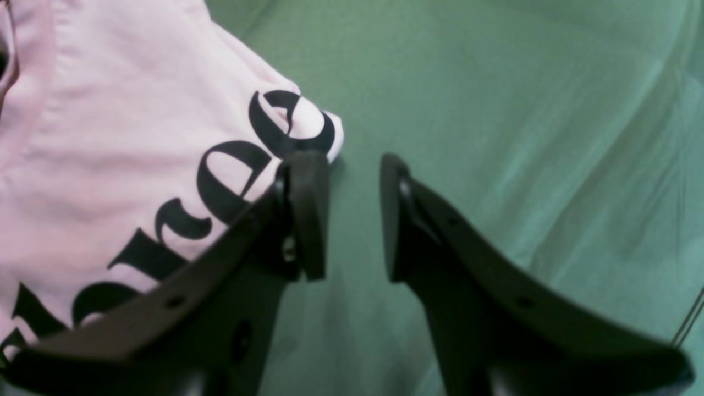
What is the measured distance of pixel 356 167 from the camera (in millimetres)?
196

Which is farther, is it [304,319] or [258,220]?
[304,319]

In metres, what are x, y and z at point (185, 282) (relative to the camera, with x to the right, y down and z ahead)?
(-0.036, 0.018, 0.064)

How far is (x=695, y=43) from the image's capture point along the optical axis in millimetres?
213

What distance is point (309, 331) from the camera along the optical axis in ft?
0.627

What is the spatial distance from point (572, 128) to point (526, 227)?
3.00 inches

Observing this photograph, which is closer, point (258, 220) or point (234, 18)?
point (258, 220)

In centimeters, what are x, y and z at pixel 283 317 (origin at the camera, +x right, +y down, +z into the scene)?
(-4.4, 7.5, 19.0)

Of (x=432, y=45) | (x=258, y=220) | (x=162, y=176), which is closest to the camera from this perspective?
(x=258, y=220)

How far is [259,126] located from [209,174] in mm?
39

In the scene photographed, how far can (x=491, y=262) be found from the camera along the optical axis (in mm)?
66

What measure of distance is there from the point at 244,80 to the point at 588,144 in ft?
0.758

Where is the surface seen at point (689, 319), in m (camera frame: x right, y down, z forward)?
(0.239, 0.086, 0.209)

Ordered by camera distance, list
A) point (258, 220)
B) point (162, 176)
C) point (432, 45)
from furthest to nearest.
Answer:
point (432, 45), point (162, 176), point (258, 220)

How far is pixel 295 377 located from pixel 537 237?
0.185 meters

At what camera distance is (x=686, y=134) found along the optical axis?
8.32 inches

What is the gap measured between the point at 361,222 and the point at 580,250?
6.02 inches

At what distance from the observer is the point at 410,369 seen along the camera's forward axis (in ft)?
0.643

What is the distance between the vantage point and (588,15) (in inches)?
8.23

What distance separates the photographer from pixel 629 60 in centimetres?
21.0

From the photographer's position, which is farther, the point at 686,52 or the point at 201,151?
the point at 686,52

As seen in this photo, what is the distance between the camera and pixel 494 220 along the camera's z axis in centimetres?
20.4

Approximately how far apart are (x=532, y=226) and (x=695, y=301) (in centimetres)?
13.4
